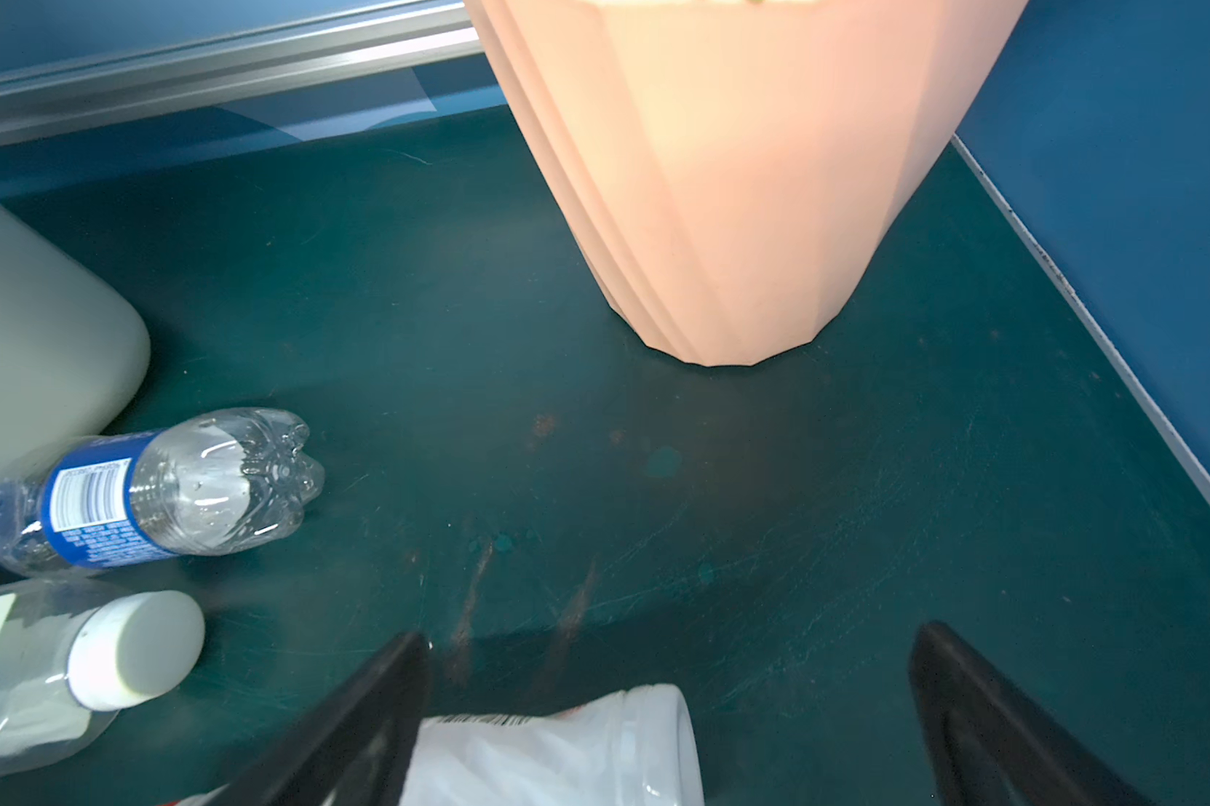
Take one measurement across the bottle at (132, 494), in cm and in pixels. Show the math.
Physical span ≈ 5.2 cm
Edge pixels: (121, 436), (146, 560)
Apparent span = sqrt((146 - 121)^2 + (560 - 436)^2) = 126 px
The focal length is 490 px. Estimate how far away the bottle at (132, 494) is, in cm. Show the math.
Depth = focal length * physical span / apparent span = 490 * 5.2 / 126 = 20.2 cm
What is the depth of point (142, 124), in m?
0.40
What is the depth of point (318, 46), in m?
0.32
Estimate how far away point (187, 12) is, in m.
0.33
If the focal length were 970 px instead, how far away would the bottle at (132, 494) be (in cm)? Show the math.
Depth = focal length * physical span / apparent span = 970 * 5.2 / 126 = 40.0 cm
